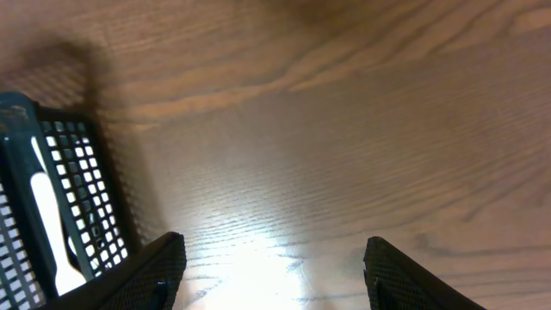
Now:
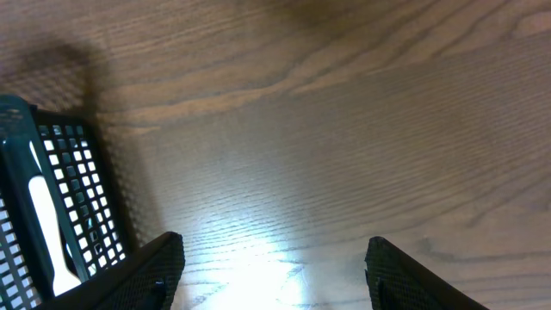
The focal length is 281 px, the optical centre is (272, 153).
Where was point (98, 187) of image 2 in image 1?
[100, 183]
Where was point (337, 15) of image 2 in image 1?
[336, 13]
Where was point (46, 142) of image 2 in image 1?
[48, 138]
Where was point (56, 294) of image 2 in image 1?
[59, 292]
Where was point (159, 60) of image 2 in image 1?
[159, 58]
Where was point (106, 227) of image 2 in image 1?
[107, 223]
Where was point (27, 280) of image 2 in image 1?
[30, 275]
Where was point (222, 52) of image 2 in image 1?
[221, 49]
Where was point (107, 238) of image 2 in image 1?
[108, 234]
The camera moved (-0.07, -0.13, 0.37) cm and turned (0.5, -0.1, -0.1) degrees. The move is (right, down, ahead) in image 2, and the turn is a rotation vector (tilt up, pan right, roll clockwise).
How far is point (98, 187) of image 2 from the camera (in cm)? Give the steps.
Match in image 1: (100, 183)
Lens distortion: small
With the camera's turn undone = (100, 183) rotated by (-0.5, 0.1, 0.1) degrees = (100, 185)
Parallax in x = 100 - 98 = 2 px, too small to triangulate
Depth ≈ 27.5 cm
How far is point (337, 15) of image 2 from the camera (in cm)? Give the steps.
Match in image 1: (336, 13)
Lens distortion: small
With the camera's turn undone = (336, 13) rotated by (-0.5, 0.1, 0.1) degrees = (336, 16)
Parallax in x = 336 - 337 = -1 px, too small to triangulate
Depth ≈ 27.1 cm
